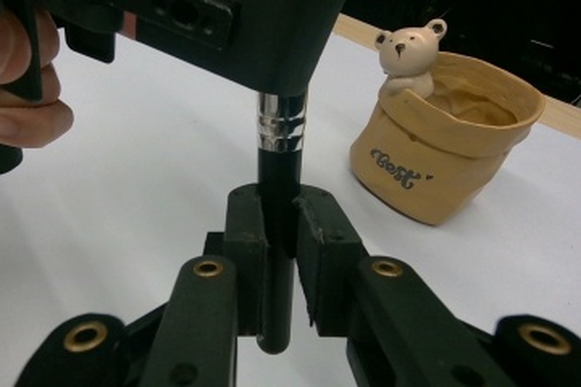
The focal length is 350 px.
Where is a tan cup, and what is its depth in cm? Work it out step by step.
Position in the image: (434, 142)
Endpoints: (395, 94), (494, 174)
Size in pixels = √((494 − 395)² + (174 − 94)²) = 127 px
True size ≈ 6.8 cm
Distance from the camera = focal length × true size / size in pixels = 350 × 6.8 / 127 = 18.7 cm
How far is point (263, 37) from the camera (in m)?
0.070
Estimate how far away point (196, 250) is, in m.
0.204
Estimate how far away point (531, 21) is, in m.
1.422
